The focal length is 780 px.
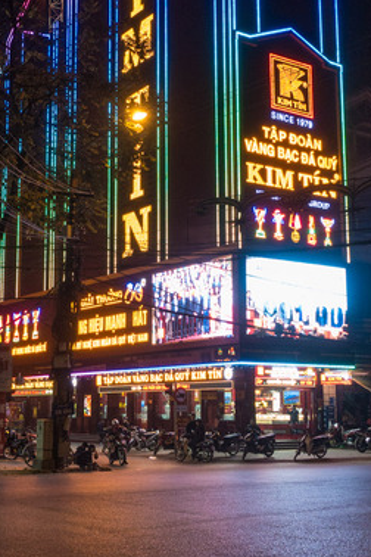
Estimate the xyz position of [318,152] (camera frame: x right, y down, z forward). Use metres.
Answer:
(6.62, -6.28, 39.11)

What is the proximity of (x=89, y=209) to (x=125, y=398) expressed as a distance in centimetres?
2438

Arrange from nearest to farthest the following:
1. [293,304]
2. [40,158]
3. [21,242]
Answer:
[40,158] < [293,304] < [21,242]

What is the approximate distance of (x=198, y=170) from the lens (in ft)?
127

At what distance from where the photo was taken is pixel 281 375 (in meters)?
37.7

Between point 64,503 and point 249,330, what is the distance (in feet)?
72.4

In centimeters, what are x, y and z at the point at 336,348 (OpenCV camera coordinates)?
(741, 343, 3889)

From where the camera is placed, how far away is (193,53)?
3947 cm

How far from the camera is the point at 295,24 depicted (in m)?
40.1

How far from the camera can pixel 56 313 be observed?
2397cm

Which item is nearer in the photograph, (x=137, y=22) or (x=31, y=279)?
(x=137, y=22)

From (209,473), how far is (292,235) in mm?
17527

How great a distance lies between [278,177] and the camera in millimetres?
37529

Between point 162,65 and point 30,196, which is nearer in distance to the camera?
point 30,196

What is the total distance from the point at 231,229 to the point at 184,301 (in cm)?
430

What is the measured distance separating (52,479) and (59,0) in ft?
125

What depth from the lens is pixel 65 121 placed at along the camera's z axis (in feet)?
78.6

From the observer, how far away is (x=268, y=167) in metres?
37.3

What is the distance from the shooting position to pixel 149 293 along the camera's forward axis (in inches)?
1620

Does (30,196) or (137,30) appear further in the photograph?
(137,30)

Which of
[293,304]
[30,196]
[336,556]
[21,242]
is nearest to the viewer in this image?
[336,556]

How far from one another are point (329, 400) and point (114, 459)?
17.5 metres

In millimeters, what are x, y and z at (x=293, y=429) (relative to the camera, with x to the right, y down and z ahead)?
(5238, 7315, 38358)
